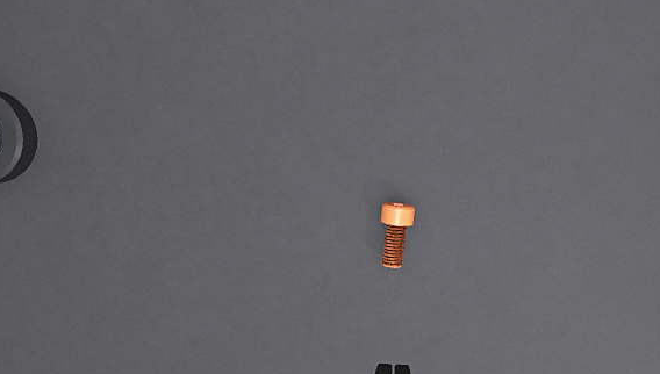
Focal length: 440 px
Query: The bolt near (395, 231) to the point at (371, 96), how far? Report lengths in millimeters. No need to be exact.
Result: Roughly 131 mm in a straight line.
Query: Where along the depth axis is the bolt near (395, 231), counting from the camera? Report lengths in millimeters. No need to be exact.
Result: I'd say 405 mm.
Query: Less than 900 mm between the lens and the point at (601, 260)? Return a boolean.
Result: true
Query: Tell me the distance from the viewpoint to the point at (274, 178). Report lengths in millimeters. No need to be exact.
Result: About 438 mm.
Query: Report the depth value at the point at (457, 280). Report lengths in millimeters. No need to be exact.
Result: 426 mm or so.
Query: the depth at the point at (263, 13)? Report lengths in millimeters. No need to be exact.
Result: Somewhere near 423 mm.
